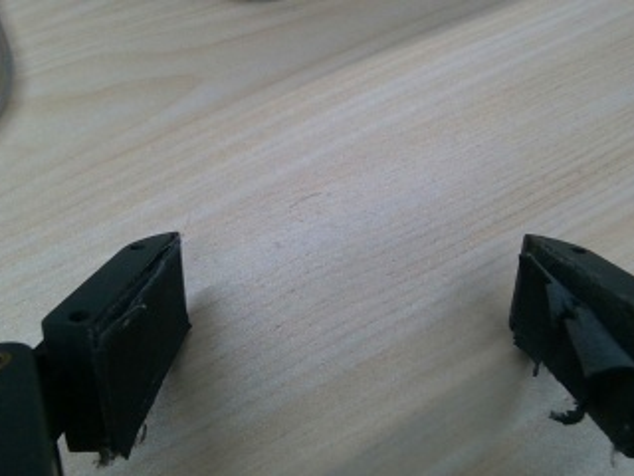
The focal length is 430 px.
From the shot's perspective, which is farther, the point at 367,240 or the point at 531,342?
the point at 367,240

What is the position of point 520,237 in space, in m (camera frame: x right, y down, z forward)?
(0.053, 0.000, 0.113)

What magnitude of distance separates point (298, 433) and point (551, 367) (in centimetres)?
5.1

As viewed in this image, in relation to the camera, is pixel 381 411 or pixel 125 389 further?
pixel 381 411

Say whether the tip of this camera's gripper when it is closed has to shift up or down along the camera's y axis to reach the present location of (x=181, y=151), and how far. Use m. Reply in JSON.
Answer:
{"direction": "up", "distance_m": 0.033}

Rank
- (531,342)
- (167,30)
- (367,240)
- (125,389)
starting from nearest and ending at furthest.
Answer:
(125,389), (531,342), (367,240), (167,30)

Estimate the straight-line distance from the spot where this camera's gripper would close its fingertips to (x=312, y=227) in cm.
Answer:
1.4

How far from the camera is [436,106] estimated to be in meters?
0.135

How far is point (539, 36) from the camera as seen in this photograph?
0.152 m

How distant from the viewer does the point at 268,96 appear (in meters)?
0.137

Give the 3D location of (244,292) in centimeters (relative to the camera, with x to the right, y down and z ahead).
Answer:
(-1.8, 1.3, 10.5)

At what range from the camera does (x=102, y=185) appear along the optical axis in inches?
4.73

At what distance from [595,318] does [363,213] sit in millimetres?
61

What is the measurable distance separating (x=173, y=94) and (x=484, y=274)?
108 mm

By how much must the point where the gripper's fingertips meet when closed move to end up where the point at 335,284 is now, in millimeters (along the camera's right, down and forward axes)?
(-3, 4, -7)

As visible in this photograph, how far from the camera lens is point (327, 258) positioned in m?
0.110

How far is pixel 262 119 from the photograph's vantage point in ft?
0.433

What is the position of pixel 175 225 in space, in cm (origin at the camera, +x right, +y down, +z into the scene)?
(-3.8, -0.3, 11.4)

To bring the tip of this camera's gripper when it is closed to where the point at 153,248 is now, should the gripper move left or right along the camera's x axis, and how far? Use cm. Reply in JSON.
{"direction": "left", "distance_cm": 3.8}

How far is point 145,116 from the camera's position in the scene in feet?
0.435

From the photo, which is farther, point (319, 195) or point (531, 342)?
point (319, 195)

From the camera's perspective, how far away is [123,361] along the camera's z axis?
0.213ft

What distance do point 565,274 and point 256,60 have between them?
11.5 centimetres

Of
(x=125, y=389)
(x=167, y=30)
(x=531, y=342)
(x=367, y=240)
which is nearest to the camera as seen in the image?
(x=125, y=389)

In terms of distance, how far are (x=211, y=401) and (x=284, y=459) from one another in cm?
2.0

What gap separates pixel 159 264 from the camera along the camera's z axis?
0.253 feet
